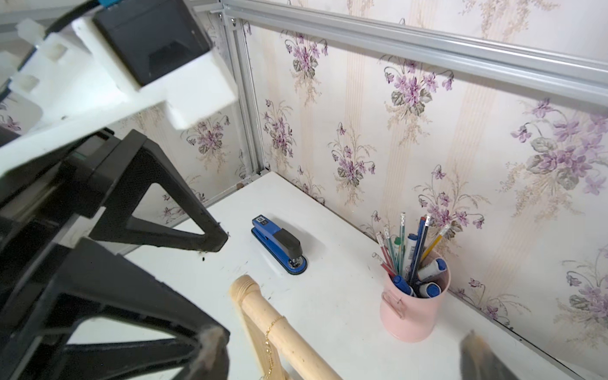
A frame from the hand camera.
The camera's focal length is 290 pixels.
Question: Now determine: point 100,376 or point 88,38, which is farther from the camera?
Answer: point 100,376

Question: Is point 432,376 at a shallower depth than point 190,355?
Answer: No

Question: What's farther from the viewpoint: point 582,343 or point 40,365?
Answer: Point 582,343 is more distant.

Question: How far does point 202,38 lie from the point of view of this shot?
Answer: Its depth is about 119 mm.

